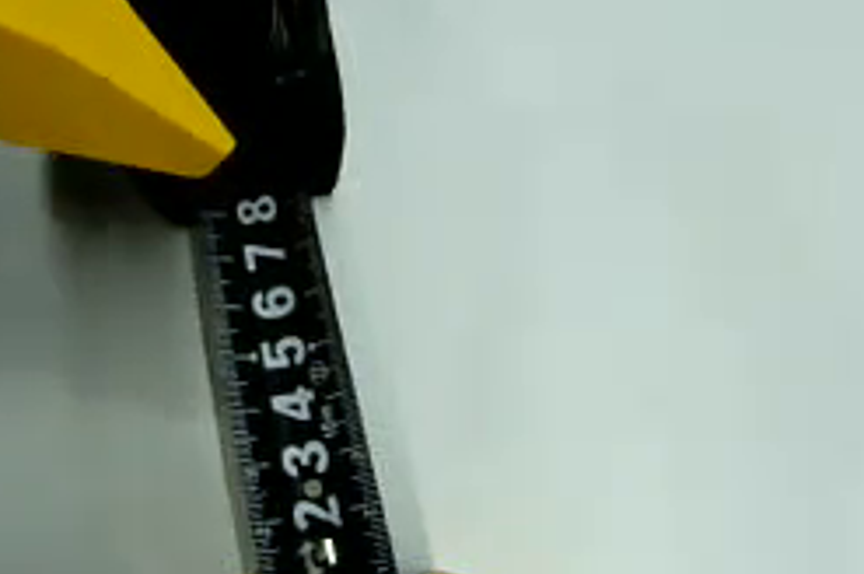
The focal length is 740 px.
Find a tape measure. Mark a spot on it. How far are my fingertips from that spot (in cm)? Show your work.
Where the fingertips would meet: pixel (359, 551), depth ≈ 12.5 cm
Tape measure: pixel (306, 484), depth ≈ 11.2 cm
Forward = object depth − fingertip depth = 11.2 − 12.5 = -1.3 cm
Right of the fingertips ≈ -0.9 cm
Down from the fingertips ≈ -1.9 cm
Distance = √(forward² + right² + down²) = √((-1.3)² + (-0.9)² + (-1.9)²) = 2.5 cm
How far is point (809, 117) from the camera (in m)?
0.158
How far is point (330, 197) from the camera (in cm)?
15.7
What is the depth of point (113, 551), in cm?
12.8
